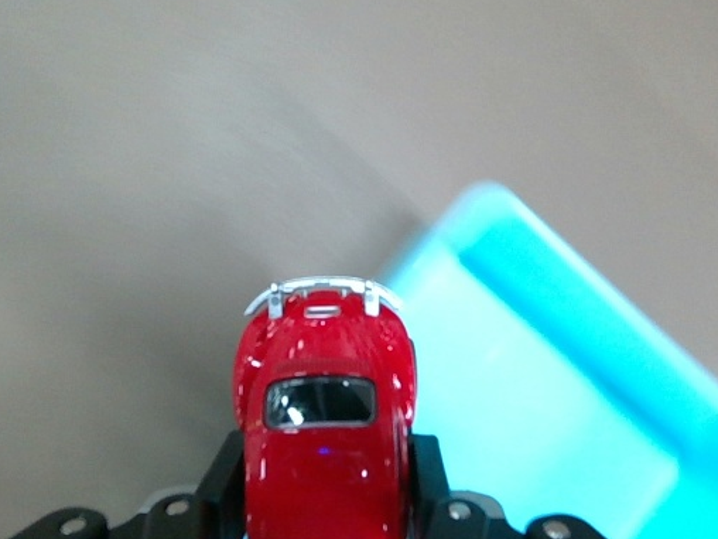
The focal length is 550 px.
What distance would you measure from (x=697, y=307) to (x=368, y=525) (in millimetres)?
304

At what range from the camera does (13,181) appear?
0.282 m

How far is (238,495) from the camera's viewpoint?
13.7 centimetres

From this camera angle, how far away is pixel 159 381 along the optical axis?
0.967ft

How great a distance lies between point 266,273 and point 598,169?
207mm

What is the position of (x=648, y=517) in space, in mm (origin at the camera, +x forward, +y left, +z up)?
(330, -178, -152)

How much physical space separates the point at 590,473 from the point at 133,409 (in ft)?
0.887

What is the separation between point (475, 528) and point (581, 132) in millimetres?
275

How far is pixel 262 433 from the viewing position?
0.126 metres

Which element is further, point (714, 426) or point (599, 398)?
point (599, 398)

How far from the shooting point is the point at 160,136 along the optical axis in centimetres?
29.1

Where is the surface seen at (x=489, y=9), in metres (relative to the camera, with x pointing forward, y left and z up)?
(0.313, -0.076, 0.151)

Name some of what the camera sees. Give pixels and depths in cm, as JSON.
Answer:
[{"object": "glossy red beetle toy", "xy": [324, 456], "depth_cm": 12.4}, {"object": "cyan blue box", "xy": [581, 406], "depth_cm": 33.0}]

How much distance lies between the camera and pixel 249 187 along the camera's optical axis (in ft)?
0.978

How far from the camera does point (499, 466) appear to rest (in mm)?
324

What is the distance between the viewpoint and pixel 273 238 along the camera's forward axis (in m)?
0.301

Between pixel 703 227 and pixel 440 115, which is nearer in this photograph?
pixel 440 115

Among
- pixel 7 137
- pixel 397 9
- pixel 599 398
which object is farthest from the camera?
pixel 599 398
